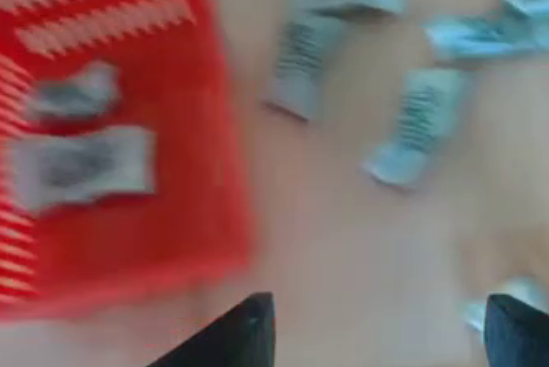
Should a person facing the camera turn left to look at the stray packet at 436,86?
=> Yes
Scanning this image left to right, as in English, would you reach the stray packet at 436,86 before or after the centre?
=> After
